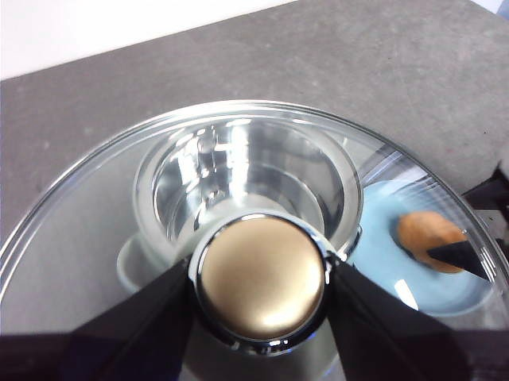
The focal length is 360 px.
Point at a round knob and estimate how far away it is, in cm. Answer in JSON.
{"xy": [264, 274], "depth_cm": 10.5}
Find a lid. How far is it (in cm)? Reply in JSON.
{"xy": [60, 277], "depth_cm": 44.3}
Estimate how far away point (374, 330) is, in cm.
8.4
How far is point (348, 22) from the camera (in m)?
0.83
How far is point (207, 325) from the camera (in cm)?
10.3
